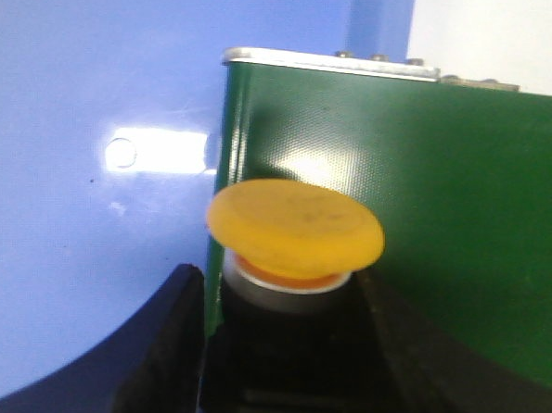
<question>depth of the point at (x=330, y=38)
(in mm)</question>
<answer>232</answer>
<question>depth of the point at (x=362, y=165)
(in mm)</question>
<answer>174</answer>
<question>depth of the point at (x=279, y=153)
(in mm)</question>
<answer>171</answer>
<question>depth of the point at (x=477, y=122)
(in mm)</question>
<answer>174</answer>
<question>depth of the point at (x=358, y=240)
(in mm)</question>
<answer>102</answer>
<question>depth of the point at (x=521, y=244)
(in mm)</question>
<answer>182</answer>
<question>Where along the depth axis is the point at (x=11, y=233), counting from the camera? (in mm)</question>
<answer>233</answer>
